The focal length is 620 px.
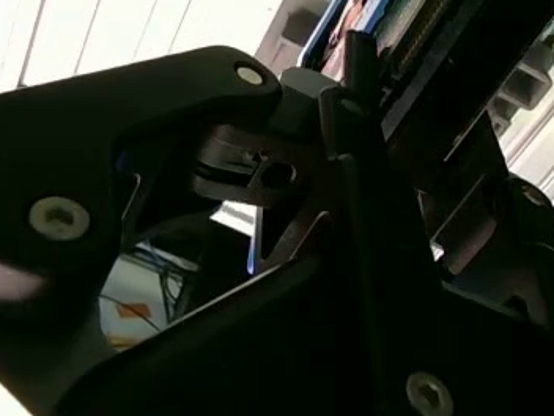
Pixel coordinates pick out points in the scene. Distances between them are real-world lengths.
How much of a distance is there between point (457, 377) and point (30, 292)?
0.048 meters

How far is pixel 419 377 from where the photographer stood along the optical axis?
0.070 m

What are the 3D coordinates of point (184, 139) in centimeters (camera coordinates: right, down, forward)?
(-1.5, -1.1, 10.2)

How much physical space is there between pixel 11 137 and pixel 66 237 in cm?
1.8

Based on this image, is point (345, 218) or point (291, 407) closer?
point (291, 407)

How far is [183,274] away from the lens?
5.080 feet

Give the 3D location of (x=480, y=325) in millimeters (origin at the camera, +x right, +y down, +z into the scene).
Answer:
(29, 16, 86)

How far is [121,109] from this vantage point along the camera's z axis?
0.093 m

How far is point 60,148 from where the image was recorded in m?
0.083

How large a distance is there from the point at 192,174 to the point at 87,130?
0.081 ft

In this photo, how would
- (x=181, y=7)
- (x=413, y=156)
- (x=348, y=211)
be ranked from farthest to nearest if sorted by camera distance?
(x=181, y=7), (x=413, y=156), (x=348, y=211)

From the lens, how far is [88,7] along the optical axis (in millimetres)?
495

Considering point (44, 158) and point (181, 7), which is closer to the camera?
point (44, 158)

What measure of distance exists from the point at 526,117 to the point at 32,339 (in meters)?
0.485

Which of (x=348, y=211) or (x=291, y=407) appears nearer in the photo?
(x=291, y=407)

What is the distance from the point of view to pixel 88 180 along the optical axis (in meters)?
0.081

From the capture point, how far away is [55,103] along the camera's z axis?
8.9 centimetres

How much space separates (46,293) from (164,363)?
15 mm

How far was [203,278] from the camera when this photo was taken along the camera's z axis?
1448mm

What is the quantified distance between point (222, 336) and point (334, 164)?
0.120 ft

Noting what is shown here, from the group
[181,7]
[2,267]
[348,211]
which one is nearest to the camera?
[2,267]

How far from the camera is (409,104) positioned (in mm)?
132

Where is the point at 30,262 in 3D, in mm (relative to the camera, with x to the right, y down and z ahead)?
(-25, 5, 69)
